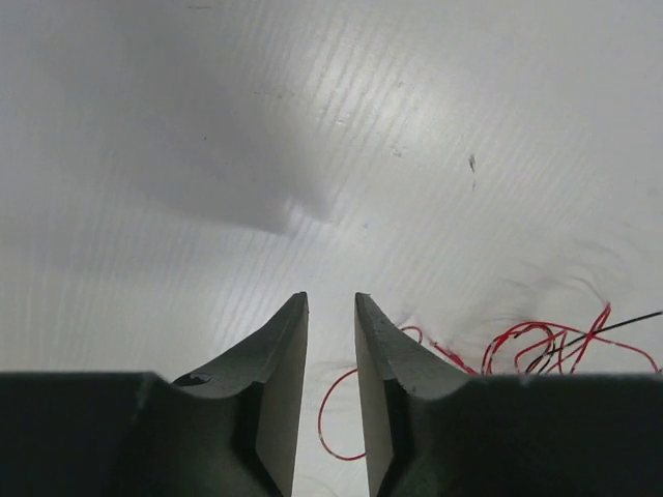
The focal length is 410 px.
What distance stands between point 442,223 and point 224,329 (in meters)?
0.111

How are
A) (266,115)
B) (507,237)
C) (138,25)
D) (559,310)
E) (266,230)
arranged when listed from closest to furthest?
(138,25)
(266,115)
(266,230)
(507,237)
(559,310)

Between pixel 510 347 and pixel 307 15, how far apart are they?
0.684 feet

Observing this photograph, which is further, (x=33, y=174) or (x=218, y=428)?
(x=33, y=174)

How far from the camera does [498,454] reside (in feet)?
0.102

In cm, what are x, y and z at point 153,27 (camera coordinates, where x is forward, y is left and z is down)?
(11.7, 5.2, -6.6)

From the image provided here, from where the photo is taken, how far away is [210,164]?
0.470 ft

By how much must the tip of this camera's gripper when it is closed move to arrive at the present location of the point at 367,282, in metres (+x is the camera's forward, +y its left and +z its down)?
(0.040, -0.017, -0.004)

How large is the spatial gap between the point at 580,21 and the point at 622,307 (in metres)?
0.175

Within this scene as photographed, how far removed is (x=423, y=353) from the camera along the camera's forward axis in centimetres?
9.0

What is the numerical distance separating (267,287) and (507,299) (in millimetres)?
128

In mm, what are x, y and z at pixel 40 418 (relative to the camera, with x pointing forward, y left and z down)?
(32, 23, 13)

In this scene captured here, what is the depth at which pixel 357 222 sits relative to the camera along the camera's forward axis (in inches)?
6.68

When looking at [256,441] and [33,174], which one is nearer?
[256,441]

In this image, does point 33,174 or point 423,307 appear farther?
point 423,307

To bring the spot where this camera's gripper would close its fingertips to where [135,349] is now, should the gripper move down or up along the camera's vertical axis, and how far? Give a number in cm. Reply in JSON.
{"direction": "down", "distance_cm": 2.6}

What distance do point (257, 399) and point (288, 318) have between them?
0.166 ft

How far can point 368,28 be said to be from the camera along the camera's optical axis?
0.421 feet

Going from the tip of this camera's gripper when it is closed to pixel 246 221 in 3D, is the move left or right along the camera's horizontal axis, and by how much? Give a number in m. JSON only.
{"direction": "left", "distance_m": 0.033}

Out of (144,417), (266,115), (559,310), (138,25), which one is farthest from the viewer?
(559,310)

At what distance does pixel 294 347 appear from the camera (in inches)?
4.40

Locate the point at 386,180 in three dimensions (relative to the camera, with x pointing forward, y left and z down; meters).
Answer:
(0.161, -0.021, -0.029)

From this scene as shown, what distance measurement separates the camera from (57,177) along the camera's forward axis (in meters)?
0.135

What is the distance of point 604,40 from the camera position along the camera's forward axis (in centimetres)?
14.6

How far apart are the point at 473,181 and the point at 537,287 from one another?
8.3 cm

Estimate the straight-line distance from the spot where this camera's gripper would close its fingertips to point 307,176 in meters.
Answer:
0.048

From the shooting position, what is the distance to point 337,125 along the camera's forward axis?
0.145 meters
